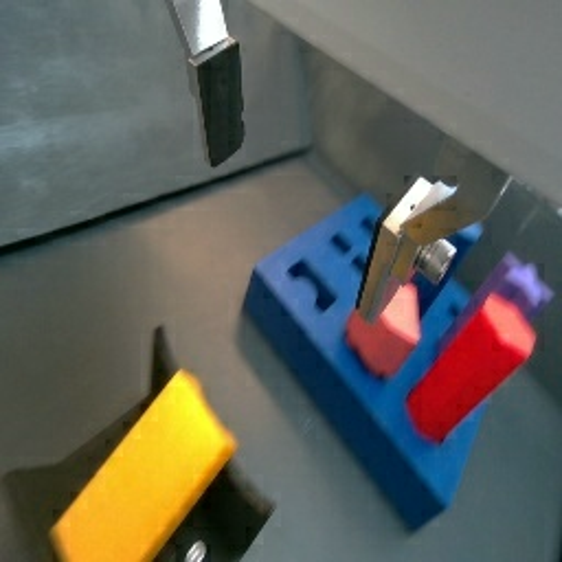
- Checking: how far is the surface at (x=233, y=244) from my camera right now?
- Close to 16.7 in.
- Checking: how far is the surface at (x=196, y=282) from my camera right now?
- Close to 14.7 in.
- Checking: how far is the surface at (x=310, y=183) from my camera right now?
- Close to 22.1 in.
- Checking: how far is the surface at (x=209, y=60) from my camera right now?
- Close to 5.4 in.
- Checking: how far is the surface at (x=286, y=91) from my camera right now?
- Close to 22.6 in.
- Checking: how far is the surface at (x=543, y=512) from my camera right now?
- Close to 14.1 in.
